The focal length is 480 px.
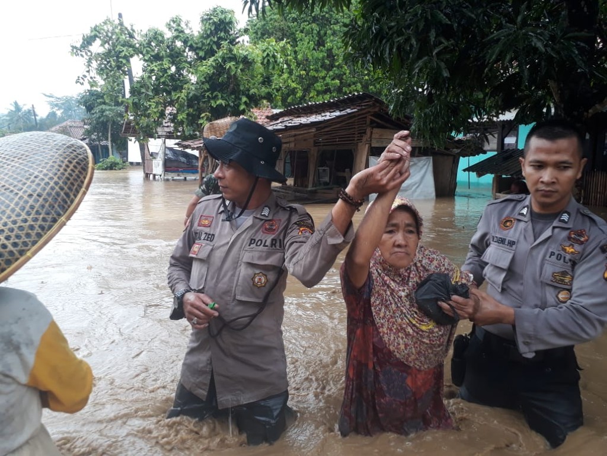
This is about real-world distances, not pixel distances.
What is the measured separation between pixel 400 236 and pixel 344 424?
3.34ft

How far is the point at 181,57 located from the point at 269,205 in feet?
43.1

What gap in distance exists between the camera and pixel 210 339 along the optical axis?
2.41 metres

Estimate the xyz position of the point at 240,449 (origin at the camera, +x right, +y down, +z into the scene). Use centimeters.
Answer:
(-33, 115, 250)

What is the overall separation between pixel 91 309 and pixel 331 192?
11118 millimetres

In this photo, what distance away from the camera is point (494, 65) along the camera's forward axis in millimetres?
3707

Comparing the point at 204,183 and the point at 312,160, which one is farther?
the point at 312,160

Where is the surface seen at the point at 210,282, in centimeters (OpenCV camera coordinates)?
(-46, 27, 240)

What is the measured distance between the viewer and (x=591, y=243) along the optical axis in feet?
7.37

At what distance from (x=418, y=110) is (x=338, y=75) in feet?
49.9

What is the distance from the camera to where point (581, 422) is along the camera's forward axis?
8.07 feet

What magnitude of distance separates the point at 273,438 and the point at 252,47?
495 inches

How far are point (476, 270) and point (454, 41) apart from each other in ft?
6.07

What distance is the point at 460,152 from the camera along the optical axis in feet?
52.9

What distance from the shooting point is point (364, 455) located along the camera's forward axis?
238 centimetres

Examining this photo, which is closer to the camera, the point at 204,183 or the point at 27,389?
the point at 27,389

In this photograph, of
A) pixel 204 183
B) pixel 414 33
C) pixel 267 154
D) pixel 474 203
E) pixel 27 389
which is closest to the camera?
pixel 27 389

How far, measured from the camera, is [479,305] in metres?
2.13

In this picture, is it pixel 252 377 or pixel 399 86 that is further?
pixel 399 86

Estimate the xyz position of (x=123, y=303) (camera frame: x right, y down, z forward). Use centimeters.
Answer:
(-197, 83, 526)

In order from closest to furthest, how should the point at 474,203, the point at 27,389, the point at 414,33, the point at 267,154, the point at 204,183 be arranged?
the point at 27,389 < the point at 267,154 < the point at 414,33 < the point at 204,183 < the point at 474,203

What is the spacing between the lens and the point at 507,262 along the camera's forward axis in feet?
8.05

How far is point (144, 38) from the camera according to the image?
14.3 m
